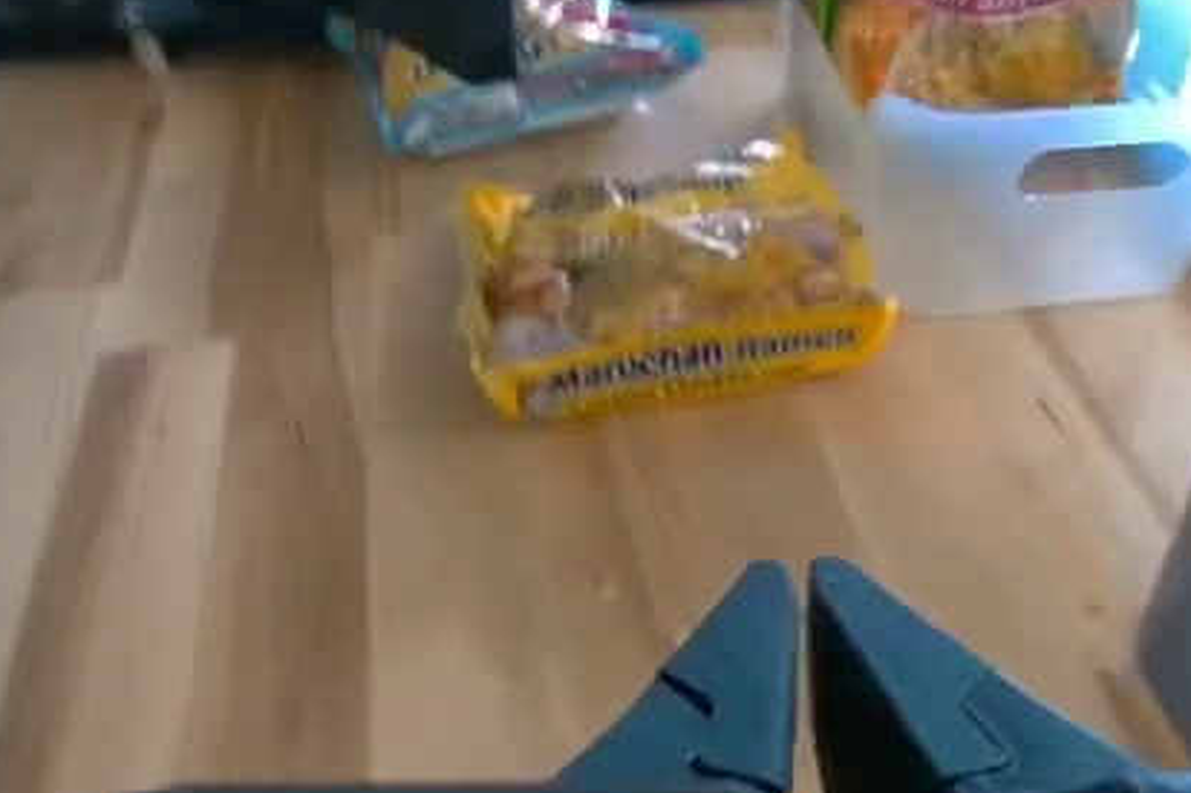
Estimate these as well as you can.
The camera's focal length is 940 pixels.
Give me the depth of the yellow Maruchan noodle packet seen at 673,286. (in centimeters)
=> around 28.2 centimeters
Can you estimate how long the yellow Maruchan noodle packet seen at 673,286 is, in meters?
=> around 0.128 meters
